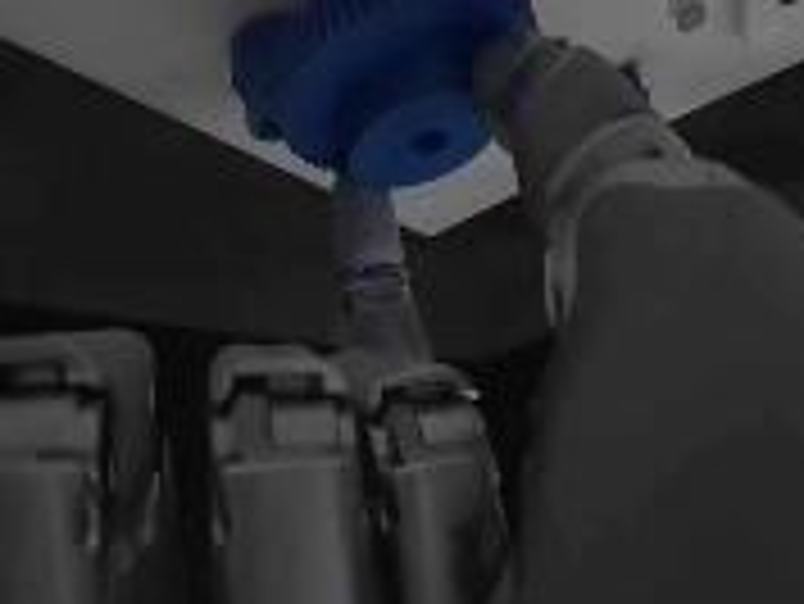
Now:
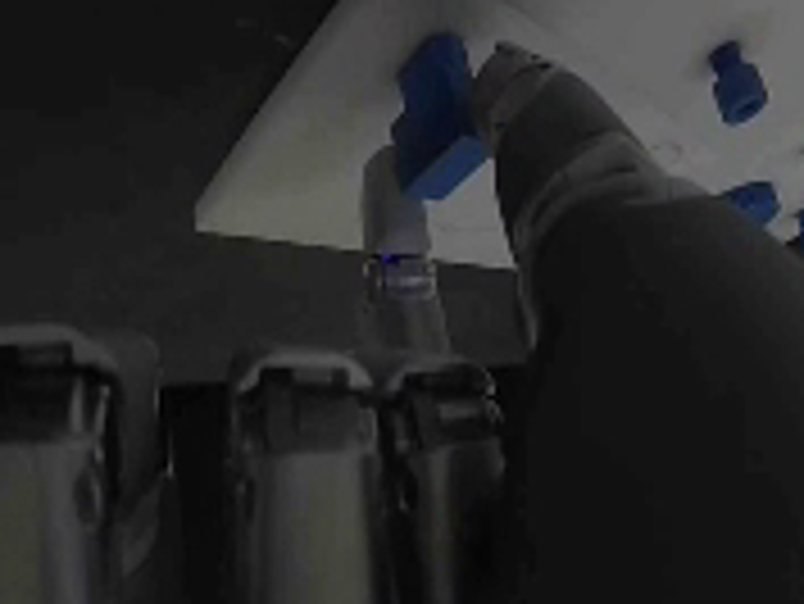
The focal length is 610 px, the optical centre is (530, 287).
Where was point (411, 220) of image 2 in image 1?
moved
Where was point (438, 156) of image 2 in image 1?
moved
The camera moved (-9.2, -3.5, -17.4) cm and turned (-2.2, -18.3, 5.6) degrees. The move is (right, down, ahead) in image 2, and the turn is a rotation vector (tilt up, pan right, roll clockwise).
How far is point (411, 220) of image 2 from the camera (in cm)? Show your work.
Match in image 1: it moved, so can't triangulate
Depth ~ 14.8 cm
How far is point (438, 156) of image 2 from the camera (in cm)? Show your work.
Match in image 1: it moved, so can't triangulate
Depth ~ 12.9 cm
